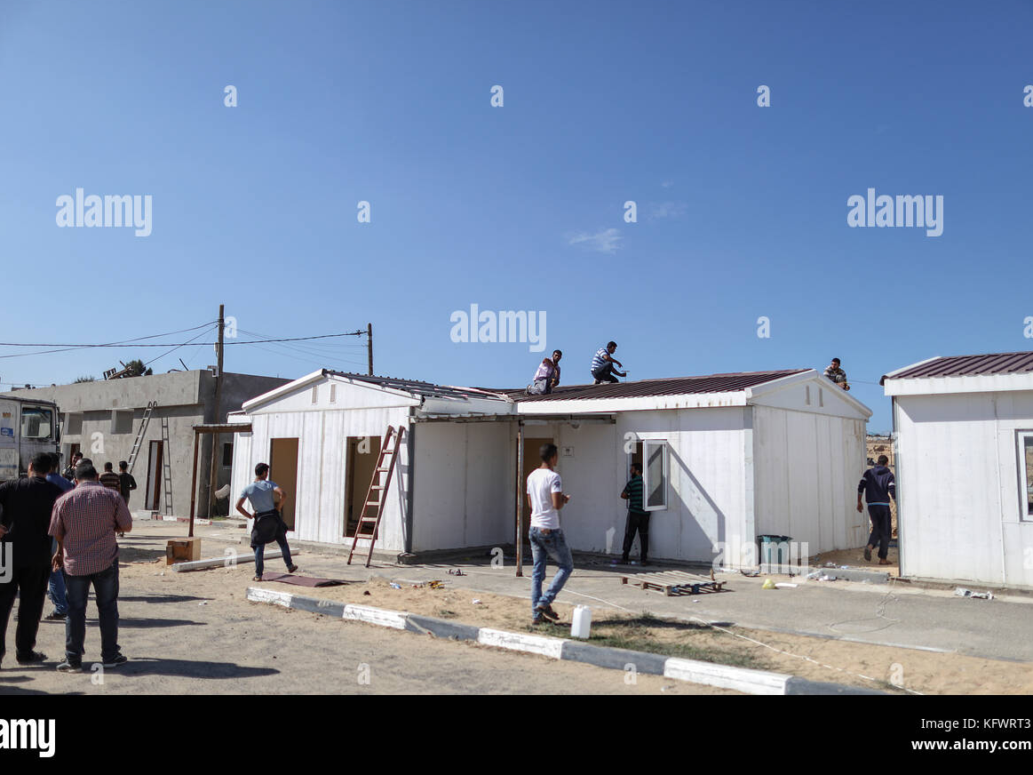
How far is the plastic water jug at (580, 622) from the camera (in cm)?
744.5
